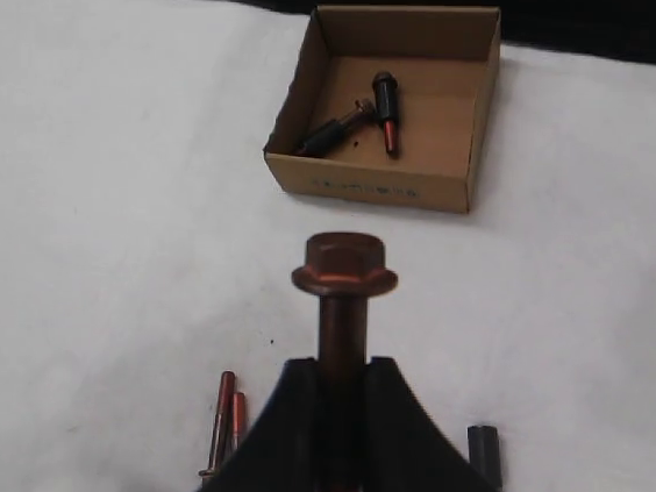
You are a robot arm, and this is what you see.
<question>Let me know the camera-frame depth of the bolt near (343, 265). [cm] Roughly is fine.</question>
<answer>Somewhere near 10cm.</answer>
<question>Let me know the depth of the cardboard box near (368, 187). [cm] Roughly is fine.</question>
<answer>Somewhere near 42cm.</answer>
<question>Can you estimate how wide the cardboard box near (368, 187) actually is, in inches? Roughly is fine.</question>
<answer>Best guess: 6in.</answer>
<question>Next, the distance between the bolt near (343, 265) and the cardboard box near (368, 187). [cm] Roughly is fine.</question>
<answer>Approximately 32cm.</answer>
